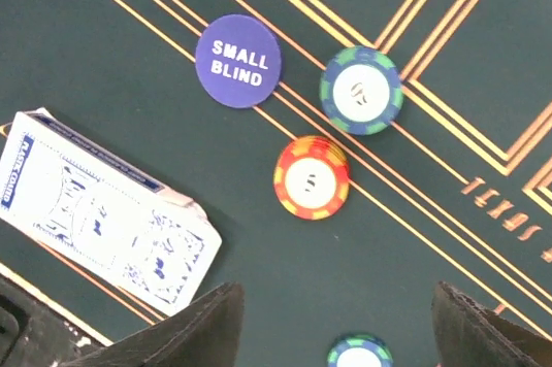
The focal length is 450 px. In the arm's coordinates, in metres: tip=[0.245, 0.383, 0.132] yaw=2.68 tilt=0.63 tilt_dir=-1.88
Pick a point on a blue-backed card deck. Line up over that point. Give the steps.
Blue-backed card deck: pixel (104, 210)
Going straight down, the gripper lands at: (357, 242)
Offset right in the image ~ -0.144 m
Offset up in the image ~ 0.020 m
Image right, in the arm's axes = (cos(yaw), sin(yaw)) = (cos(2.68), sin(2.68)) = (-0.895, 0.445)
Image up, in the arm's axes = (-sin(yaw), cos(yaw)) = (-0.445, -0.895)
Move = offset right * image right + offset up * image up = -0.144 * (-0.895, 0.445) + 0.020 * (-0.445, -0.895) = (0.120, -0.082) m
Target = tip + move = (0.245, 0.383) + (0.120, -0.082) = (0.365, 0.301) m
Distance to move = sqrt(0.120**2 + (-0.082)**2) = 0.145 m
Lined up to begin with (within 0.02 m)? 0.145 >= 0.02, so no
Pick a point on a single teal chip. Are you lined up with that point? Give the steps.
Single teal chip: pixel (360, 364)
Going straight down, the gripper lands at: (357, 242)
Offset right in the image ~ 0.003 m
Offset up in the image ~ -0.079 m
Image right, in the arm's axes = (cos(yaw), sin(yaw)) = (cos(2.68), sin(2.68)) = (-0.895, 0.445)
Image up, in the arm's axes = (-sin(yaw), cos(yaw)) = (-0.445, -0.895)
Move = offset right * image right + offset up * image up = 0.003 * (-0.895, 0.445) + (-0.079) * (-0.445, -0.895) = (0.032, 0.072) m
Target = tip + move = (0.245, 0.383) + (0.032, 0.072) = (0.277, 0.455) m
Distance to move = sqrt(0.032**2 + 0.072**2) = 0.079 m
Lined up (within 0.02 m)? 0.079 >= 0.02, so no
